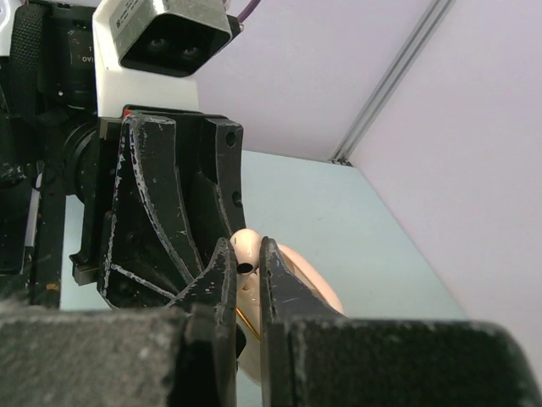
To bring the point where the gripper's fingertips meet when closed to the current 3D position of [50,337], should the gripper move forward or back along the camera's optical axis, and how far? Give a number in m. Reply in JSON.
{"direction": "back", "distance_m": 0.117}

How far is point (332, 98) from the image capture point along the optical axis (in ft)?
2.985

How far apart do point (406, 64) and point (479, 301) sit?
546mm

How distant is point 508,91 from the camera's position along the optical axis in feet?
2.252

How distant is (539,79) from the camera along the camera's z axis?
0.644 meters

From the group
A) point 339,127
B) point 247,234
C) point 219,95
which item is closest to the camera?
point 247,234

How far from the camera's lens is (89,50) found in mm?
201

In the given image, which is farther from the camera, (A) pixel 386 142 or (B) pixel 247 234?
(A) pixel 386 142

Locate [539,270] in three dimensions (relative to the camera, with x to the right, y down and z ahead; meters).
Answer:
(0.446, 0.111, 0.628)

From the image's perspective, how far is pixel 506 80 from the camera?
690 mm

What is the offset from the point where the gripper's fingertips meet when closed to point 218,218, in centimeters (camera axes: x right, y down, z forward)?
(-1.8, -1.0, 3.8)

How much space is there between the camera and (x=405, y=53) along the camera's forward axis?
86.6cm

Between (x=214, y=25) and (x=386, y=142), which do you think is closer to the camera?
(x=214, y=25)

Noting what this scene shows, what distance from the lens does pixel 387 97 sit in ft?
3.036

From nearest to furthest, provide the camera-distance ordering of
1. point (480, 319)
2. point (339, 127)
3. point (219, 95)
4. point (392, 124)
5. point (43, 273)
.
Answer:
point (43, 273)
point (480, 319)
point (219, 95)
point (392, 124)
point (339, 127)

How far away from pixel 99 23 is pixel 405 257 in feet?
2.438

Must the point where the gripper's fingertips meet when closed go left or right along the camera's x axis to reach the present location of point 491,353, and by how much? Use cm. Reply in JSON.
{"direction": "right", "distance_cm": 2.9}

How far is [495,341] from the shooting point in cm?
3.4

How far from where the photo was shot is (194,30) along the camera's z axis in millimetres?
155

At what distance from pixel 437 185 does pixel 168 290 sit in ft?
2.470

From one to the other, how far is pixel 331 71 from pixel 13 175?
2.264ft

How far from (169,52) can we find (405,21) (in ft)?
2.668

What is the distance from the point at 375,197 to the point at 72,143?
80.3 centimetres

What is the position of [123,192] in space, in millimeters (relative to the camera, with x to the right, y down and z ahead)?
(-68, -5, 164)

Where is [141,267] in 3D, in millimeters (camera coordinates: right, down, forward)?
(-64, 32, 178)

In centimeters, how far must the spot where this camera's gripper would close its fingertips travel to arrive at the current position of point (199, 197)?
5.9

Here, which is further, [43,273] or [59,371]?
[43,273]
